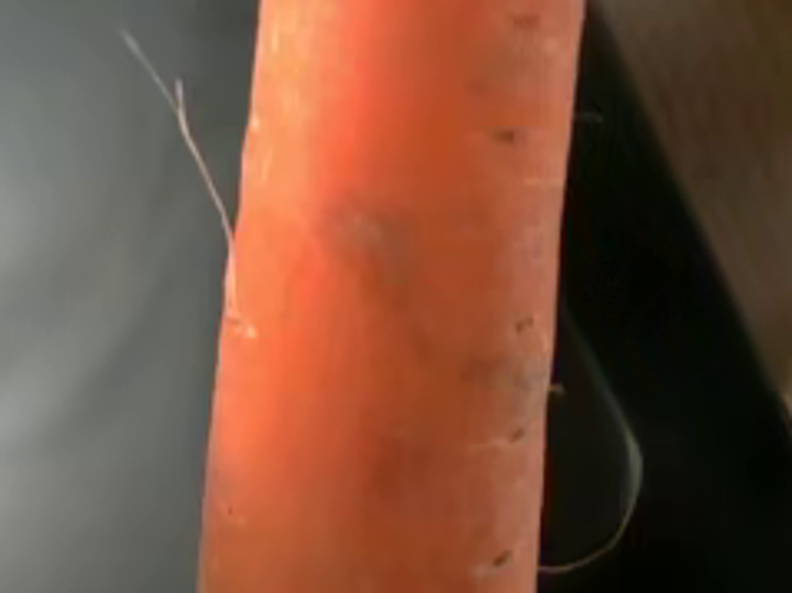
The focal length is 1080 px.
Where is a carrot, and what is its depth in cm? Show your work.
Location: (389, 323)
Edge pixels: (224, 338), (548, 362)
Size in the image = sqrt((548 - 224)**2 + (362 - 338)**2) = 325 px
True size ~ 2.4 cm
Distance = focal length * true size / size in the image = 1080 * 2.4 / 325 = 8.0 cm
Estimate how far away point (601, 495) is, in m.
0.186
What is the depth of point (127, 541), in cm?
17.2
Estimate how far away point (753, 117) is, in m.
0.181
